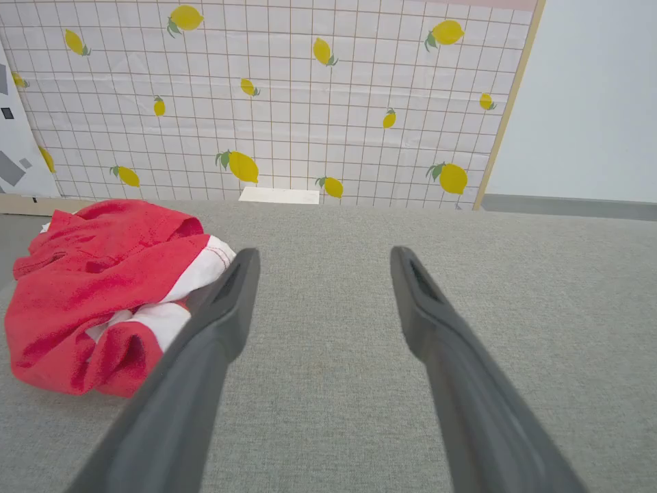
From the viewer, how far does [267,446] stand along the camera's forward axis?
0.204 m

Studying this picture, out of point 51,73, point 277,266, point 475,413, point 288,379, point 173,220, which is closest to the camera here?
point 475,413

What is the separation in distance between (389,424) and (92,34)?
1007 mm

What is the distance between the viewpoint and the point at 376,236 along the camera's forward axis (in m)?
0.398

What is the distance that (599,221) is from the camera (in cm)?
48.3

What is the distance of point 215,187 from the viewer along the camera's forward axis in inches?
38.82

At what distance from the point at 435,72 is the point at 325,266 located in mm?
695

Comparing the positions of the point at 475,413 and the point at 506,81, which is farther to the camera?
the point at 506,81

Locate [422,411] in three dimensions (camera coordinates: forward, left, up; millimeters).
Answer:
(227, -61, -108)

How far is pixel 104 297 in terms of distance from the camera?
0.222m

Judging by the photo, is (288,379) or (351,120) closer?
(288,379)

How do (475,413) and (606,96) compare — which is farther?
(606,96)

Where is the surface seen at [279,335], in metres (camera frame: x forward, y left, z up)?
(0.268, 0.039, -0.070)

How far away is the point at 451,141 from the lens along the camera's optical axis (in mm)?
910

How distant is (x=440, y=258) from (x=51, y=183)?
3.792 feet

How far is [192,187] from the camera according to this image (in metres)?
0.986

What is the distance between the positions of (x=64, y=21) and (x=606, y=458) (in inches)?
45.26

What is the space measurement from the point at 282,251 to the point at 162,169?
0.768m

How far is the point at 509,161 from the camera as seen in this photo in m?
1.135

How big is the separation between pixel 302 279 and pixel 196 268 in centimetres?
10.4

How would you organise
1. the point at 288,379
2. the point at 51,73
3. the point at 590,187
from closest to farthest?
1. the point at 288,379
2. the point at 51,73
3. the point at 590,187

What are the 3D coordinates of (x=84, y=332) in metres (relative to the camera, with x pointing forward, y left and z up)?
(0.202, 0.153, -0.054)

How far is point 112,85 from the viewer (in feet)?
2.654
